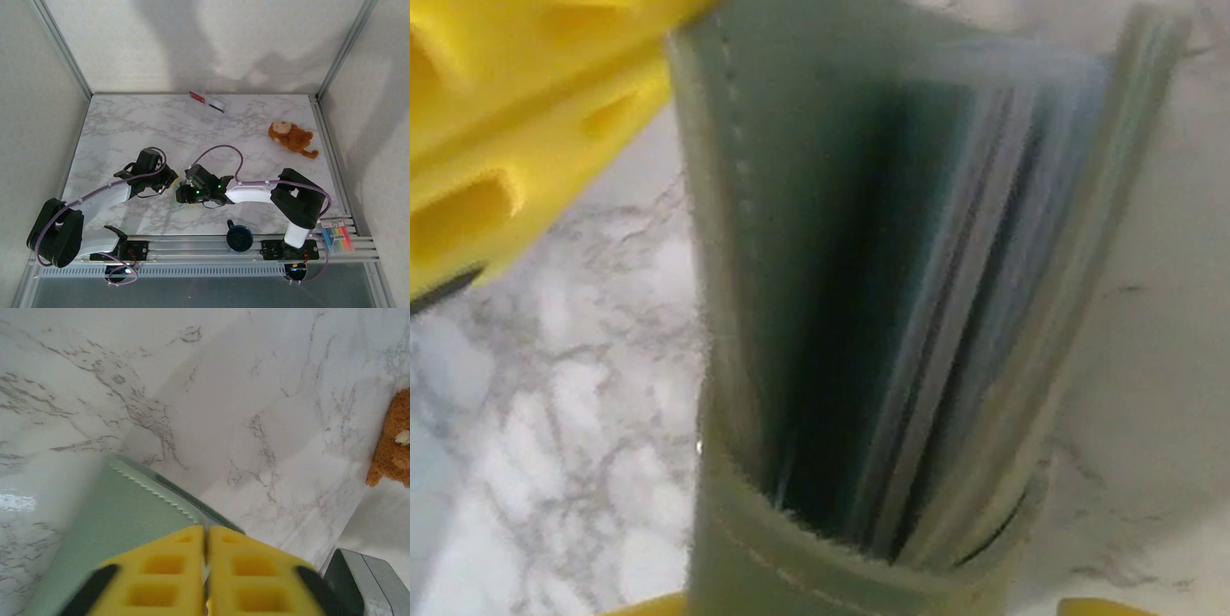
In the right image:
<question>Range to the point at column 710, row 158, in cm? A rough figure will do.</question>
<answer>Approximately 6 cm</answer>
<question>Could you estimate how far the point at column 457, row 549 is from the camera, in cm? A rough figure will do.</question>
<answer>Approximately 23 cm</answer>
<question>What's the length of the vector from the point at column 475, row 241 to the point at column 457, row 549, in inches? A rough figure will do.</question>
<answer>Approximately 7 in</answer>
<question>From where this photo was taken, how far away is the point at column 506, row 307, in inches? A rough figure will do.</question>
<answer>Approximately 8 in</answer>
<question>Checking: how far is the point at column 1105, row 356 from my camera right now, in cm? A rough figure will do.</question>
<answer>Approximately 11 cm</answer>
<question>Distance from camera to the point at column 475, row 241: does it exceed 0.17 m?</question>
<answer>No</answer>
